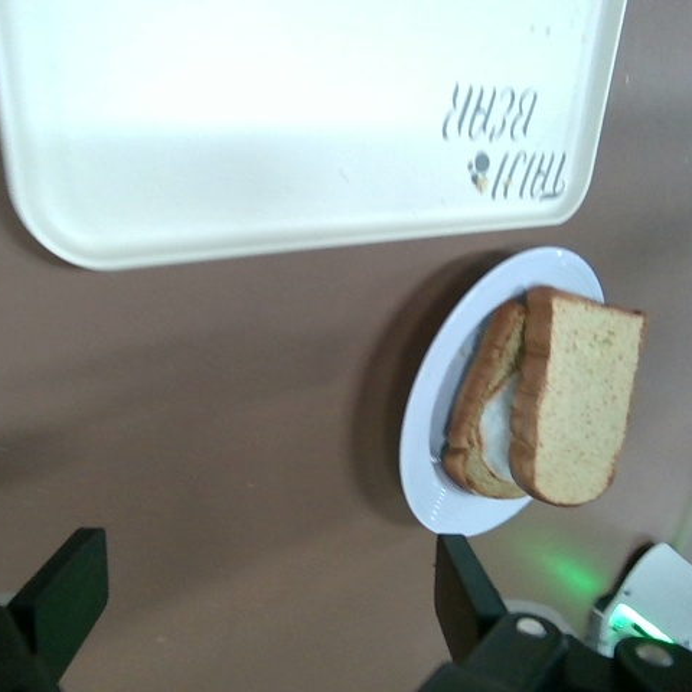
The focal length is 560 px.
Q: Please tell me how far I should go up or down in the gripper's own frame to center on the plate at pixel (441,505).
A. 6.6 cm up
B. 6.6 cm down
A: B.
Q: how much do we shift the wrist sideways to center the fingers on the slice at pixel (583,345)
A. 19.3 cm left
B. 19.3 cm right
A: B.
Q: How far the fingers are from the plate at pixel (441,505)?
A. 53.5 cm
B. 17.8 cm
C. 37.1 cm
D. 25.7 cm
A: D.
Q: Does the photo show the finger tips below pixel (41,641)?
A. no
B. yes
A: A.
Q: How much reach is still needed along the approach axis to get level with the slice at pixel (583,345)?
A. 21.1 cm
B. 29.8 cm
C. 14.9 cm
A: A.
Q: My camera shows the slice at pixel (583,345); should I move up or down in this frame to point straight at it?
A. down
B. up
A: B.
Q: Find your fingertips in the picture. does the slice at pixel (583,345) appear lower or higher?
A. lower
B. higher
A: B.
